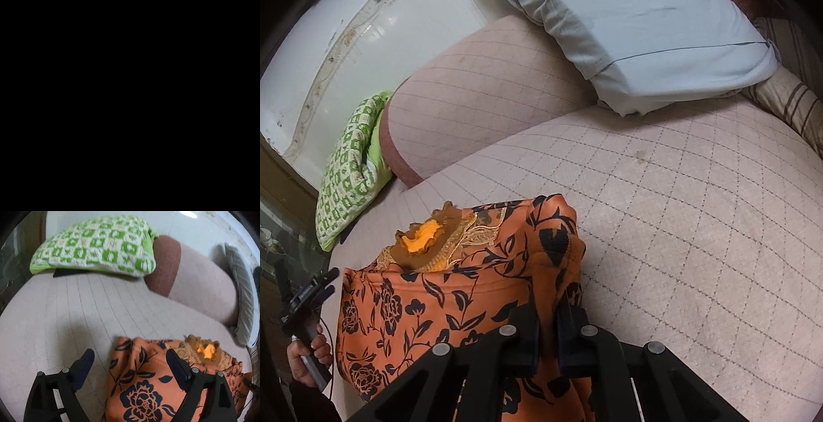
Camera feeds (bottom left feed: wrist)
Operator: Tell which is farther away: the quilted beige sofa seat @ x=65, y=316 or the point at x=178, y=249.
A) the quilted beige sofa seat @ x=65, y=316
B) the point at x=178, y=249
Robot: B
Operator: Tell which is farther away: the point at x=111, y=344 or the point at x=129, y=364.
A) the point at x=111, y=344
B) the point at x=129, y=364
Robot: A
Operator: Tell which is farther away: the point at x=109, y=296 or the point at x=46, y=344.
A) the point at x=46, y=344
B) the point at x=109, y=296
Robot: B
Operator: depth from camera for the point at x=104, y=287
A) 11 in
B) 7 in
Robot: A
